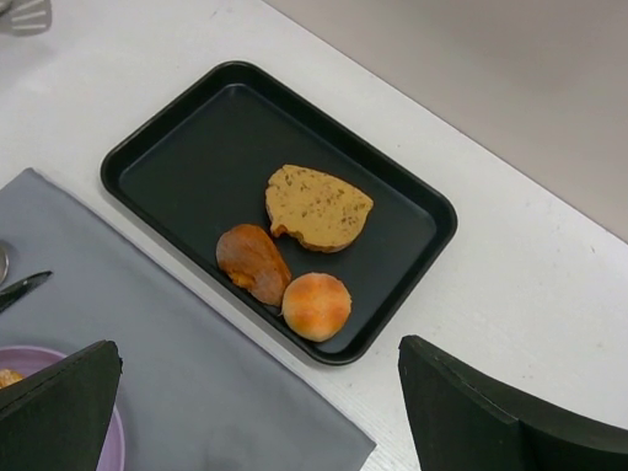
Determine if the bread at (315, 208) is positioned left of the end effector. No
540 mm forward along the gripper axis — would that still leave it short of the bread at (315, 208)? No
How far into the scene is the small bun at (317, 301), counting from the camera? [mm] About 458 mm from the camera.
Would moving the gripper 500 mm in its pointing direction leave it still before the tray at (192, 172)? No
does the tool need to go right to center on the small bun at (317, 301) Yes
Along the gripper's forward direction, how far do the fingertips have left to the purple plate at (25, 359)? [mm] 149 mm.
